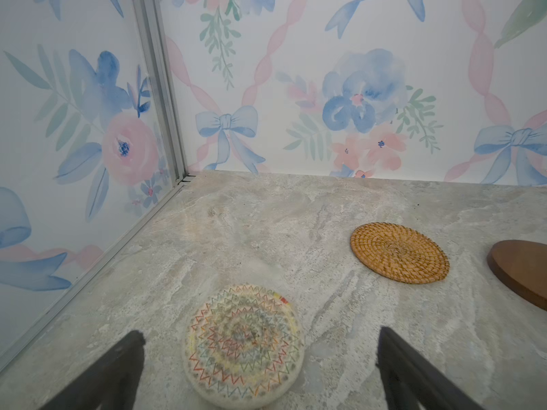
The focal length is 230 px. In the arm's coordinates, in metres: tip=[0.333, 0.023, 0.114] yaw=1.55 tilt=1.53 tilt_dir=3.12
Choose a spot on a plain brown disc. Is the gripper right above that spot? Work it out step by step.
Plain brown disc: at (525, 274)
Going straight down, the gripper lands: below the image
Gap right in the image ≈ 0.284 m
Gap up in the image ≈ 0.122 m
Image right, in the arm's axes = (cos(yaw), sin(yaw)) = (cos(1.55), sin(1.55)) = (0.021, 1.000)
Image up, in the arm's axes = (-sin(yaw), cos(yaw)) = (-1.000, 0.021)
Move = gap right * image right + gap up * image up = 0.284 * (0.021, 1.000) + 0.122 * (-1.000, 0.021) = (-0.116, 0.287) m
New position = tip + move = (0.333, 0.023) + (-0.116, 0.287) = (0.217, 0.310) m
Length of the move = sqrt((-0.116)^2 + 0.287^2) = 0.310 m
Lined up (within 0.02 m)? 0.310 >= 0.02, so no
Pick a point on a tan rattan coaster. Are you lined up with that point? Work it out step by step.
Tan rattan coaster: at (395, 251)
Going straight down, the gripper lands: below the image
Gap right in the image ≈ 0.173 m
Gap up in the image ≈ 0.168 m
Image right, in the arm's axes = (cos(yaw), sin(yaw)) = (cos(1.55), sin(1.55)) = (0.021, 1.000)
Image up, in the arm's axes = (-sin(yaw), cos(yaw)) = (-1.000, 0.021)
Move = gap right * image right + gap up * image up = 0.173 * (0.021, 1.000) + 0.168 * (-1.000, 0.021) = (-0.164, 0.177) m
New position = tip + move = (0.333, 0.023) + (-0.164, 0.177) = (0.169, 0.200) m
Length of the move = sqrt((-0.164)^2 + 0.177^2) = 0.241 m
Lined up (within 0.02 m)? 0.241 >= 0.02, so no
